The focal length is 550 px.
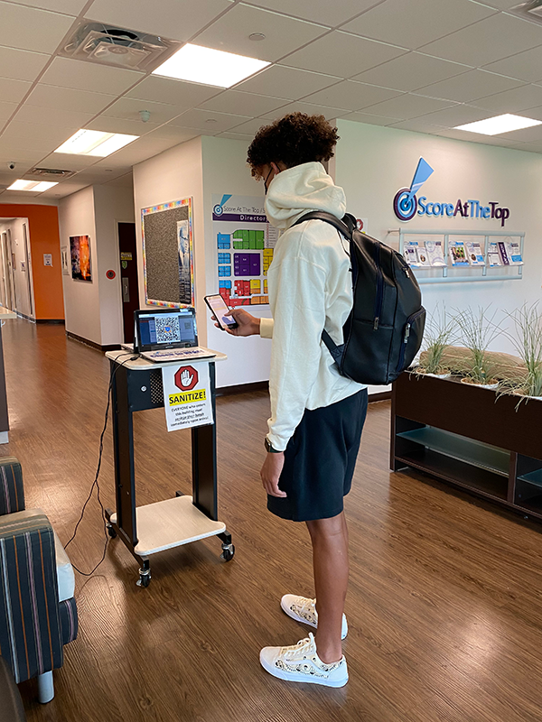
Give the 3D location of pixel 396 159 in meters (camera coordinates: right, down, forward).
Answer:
(1.25, -2.02, 5.50)

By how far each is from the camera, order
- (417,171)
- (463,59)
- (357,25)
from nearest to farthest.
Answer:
(357,25)
(463,59)
(417,171)

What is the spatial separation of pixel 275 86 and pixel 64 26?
61.9 inches

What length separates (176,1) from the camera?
108 inches

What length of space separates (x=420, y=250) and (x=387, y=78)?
6.82 ft

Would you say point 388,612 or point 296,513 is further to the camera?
point 388,612

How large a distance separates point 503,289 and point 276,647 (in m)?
5.74

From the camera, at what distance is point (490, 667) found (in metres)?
1.91

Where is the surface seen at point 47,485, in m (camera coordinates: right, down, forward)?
(-1.43, 0.79, 3.51)

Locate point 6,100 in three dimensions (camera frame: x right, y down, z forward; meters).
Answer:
(-2.12, -2.09, 4.41)

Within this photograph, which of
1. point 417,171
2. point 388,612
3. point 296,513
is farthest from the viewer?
point 417,171

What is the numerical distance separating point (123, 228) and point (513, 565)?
829 cm

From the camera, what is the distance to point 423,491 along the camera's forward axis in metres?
3.39

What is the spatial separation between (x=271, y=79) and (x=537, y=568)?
3.50 meters

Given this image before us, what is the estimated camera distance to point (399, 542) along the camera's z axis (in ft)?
9.05

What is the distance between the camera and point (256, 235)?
19.6ft

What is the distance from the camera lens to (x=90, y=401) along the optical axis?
5.73 metres

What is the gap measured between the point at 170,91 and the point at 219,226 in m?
1.68

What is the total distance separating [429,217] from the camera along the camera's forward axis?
5820 mm

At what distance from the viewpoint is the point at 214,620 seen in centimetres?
217

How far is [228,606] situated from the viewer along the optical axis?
7.39 ft

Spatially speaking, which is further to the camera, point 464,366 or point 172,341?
point 464,366

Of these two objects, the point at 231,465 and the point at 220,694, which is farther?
the point at 231,465
